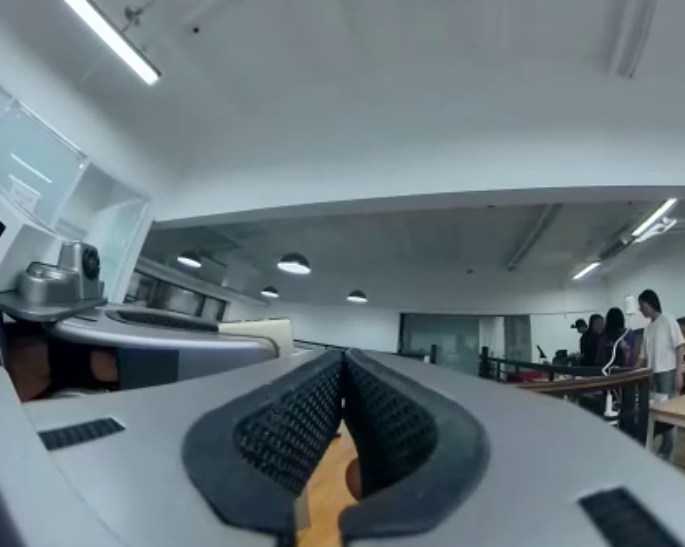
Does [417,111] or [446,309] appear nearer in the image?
[417,111]

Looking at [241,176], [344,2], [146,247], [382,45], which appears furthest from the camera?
[146,247]

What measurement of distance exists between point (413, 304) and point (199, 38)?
810.2 centimetres

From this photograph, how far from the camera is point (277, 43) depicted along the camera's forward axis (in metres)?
2.283

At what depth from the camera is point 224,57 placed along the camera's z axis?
2.446 meters

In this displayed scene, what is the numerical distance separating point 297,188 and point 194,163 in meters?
2.504

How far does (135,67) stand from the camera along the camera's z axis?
159.3 centimetres

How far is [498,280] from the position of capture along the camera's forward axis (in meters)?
7.126

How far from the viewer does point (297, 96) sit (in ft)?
10.097

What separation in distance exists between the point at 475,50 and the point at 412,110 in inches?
45.77

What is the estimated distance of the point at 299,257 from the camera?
4.830 meters

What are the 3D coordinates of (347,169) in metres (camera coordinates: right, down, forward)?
(0.053, -1.046, 2.382)

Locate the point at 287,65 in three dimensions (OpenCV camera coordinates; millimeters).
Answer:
(-755, -2759, 2583)

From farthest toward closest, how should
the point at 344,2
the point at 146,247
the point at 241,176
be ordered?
the point at 146,247 > the point at 241,176 > the point at 344,2

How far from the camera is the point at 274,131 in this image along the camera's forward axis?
9.981ft

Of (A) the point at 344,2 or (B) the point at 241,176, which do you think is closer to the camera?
(A) the point at 344,2

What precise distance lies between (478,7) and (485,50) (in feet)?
1.779

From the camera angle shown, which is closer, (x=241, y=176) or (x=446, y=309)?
(x=241, y=176)

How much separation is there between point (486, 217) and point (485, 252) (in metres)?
1.866

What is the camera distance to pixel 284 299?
8981mm

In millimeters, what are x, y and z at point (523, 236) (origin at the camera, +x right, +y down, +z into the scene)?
(4384, -733, 5275)

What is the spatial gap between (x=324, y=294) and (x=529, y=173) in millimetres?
7430

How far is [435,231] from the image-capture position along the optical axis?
5.599 meters
